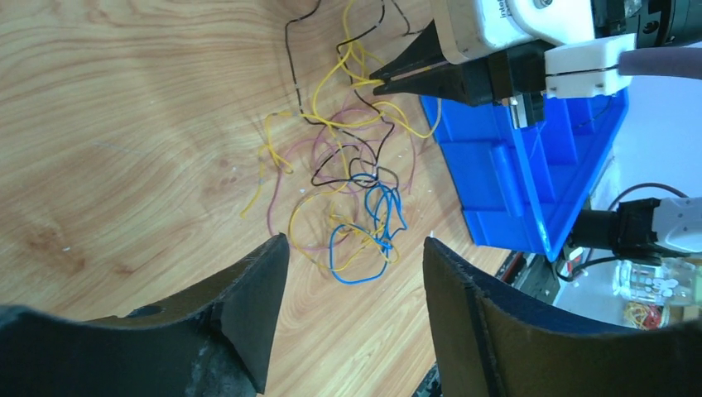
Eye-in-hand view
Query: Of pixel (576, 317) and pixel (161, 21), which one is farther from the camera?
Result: pixel (161, 21)
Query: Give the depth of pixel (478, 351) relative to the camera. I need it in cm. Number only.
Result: 8.1
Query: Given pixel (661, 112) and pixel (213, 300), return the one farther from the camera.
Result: pixel (661, 112)
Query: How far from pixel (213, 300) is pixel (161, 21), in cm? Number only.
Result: 17.9
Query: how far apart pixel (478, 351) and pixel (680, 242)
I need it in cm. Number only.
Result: 52.9
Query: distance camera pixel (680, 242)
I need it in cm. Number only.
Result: 44.7
